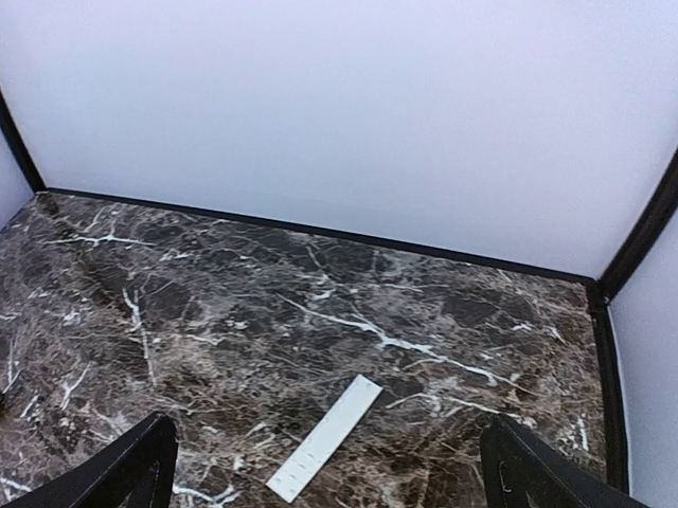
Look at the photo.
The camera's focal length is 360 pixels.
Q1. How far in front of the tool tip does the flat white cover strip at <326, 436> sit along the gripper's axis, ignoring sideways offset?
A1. 15 centimeters

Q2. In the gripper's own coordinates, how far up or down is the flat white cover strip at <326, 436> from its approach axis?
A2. down: 21 centimeters

